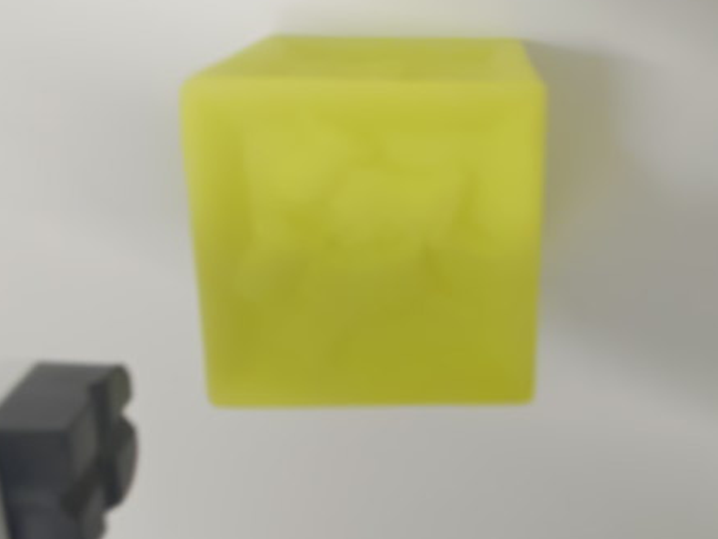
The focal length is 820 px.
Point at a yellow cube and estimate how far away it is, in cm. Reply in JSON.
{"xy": [366, 170], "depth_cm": 12.6}
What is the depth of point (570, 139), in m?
0.176
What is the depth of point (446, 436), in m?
0.195
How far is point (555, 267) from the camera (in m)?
0.184
